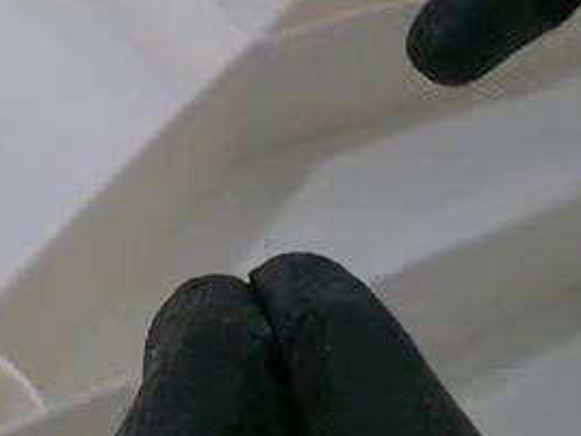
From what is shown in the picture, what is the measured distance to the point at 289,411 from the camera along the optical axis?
7.2 cm

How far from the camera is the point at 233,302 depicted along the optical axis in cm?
8.6

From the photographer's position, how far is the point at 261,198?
0.790ft

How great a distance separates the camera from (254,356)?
0.249 ft

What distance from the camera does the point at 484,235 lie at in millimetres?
225

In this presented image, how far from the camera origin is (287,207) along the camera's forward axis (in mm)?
240

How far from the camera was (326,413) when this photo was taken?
68 millimetres

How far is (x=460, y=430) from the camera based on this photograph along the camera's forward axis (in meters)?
0.068
